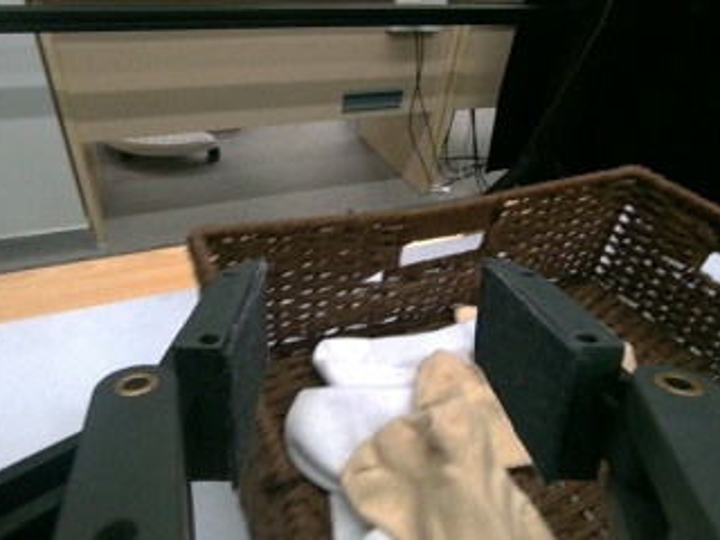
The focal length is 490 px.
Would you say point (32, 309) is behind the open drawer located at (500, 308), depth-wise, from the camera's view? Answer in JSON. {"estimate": null}
Please estimate how far point (399, 203) lies from point (284, 199). I need it in m. Answer in JSON. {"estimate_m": 0.44}
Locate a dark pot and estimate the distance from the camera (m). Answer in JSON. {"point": null, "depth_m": null}
How far are point (7, 194) and point (230, 154) from each other (m)? Answer in JSON. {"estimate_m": 0.92}
